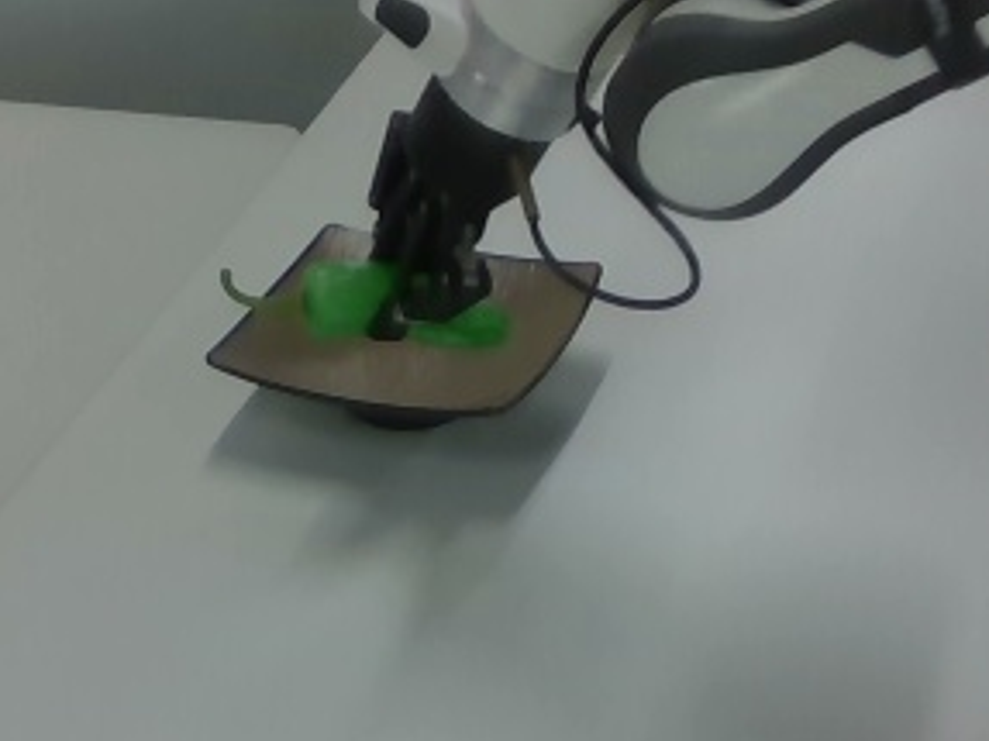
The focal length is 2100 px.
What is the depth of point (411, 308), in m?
1.19
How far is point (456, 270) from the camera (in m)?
1.15
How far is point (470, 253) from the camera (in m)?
1.15
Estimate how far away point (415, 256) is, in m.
1.18
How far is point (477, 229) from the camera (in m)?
1.16
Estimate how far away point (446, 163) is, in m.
1.12
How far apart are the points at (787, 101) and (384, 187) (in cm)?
33.1
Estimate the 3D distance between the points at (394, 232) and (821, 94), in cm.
34.0
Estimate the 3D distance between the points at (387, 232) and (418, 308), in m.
0.07
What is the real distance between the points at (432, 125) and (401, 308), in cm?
12.7
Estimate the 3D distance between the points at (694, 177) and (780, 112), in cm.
4.9
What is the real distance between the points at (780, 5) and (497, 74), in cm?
15.4
